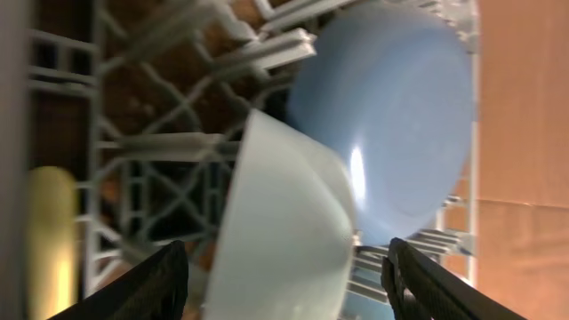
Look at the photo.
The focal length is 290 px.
Operator: Range to the blue dish at 382,116? Round it.
Robot: 0.18 m
Operator: how much to nudge the hand left or right for the blue dish at 382,116
Round it.
Robot: right 0.06 m
Operator: As seen by the hand camera, should the hand move up or down to line up on the white bowl at 284,221?
Robot: up
